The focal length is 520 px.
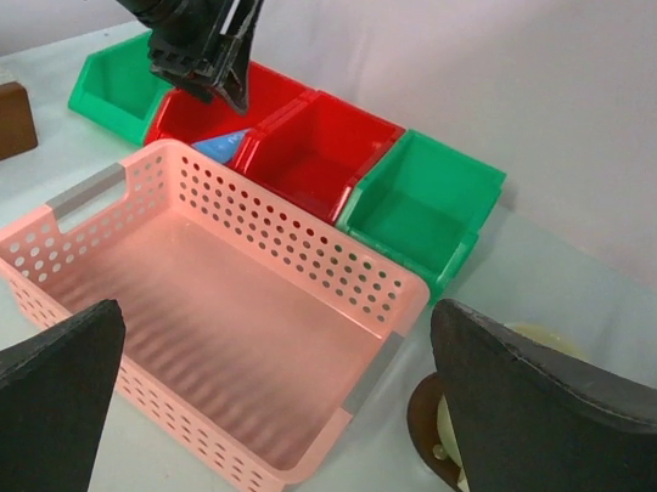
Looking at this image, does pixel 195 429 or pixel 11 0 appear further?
pixel 11 0

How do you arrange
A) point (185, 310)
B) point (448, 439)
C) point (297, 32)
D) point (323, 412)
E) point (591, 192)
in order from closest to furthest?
point (448, 439)
point (323, 412)
point (185, 310)
point (591, 192)
point (297, 32)

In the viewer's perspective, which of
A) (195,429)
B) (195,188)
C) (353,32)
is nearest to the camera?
(195,429)

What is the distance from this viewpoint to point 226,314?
0.47 metres

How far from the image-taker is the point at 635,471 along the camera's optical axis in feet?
0.23

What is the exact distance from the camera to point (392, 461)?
409mm

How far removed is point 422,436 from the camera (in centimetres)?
40.3

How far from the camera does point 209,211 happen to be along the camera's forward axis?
527mm

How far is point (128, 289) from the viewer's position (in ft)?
1.53

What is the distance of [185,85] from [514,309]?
0.41 m

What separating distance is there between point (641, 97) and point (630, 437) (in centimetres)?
58.9

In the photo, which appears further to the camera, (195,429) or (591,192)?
(591,192)

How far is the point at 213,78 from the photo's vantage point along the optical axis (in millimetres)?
471

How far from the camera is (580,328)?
55.8cm

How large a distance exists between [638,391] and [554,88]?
1.923 ft

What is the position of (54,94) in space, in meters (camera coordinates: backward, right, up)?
(-0.663, -0.366, 0.203)

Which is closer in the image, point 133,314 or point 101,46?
point 133,314

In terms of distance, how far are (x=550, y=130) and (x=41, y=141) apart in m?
0.59

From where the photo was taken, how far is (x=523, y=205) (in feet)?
2.26

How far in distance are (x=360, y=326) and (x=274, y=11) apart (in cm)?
51.9

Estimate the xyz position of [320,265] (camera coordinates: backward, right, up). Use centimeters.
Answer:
(-48.7, -0.9, -1.8)

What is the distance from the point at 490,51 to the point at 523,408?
0.60m

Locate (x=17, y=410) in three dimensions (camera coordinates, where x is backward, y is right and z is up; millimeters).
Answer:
(-84, -53, -28)
